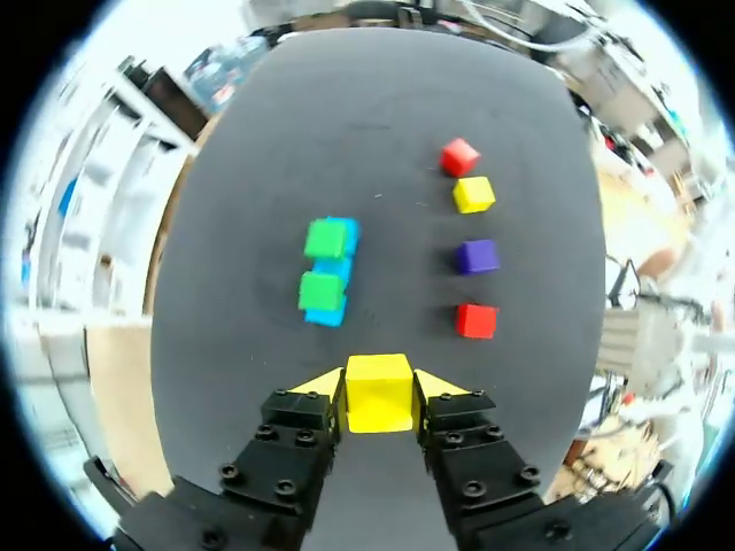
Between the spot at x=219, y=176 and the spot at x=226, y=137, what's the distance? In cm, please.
8.5 cm
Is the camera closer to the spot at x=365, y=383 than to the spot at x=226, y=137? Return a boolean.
true
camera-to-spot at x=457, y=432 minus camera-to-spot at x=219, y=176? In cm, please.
-21.9 cm
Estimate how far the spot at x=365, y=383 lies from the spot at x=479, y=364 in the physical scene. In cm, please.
18.3 cm
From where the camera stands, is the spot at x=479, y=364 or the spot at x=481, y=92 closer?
the spot at x=479, y=364
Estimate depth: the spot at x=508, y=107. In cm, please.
27.6 cm
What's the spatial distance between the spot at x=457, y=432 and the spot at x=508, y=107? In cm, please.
43.6 cm
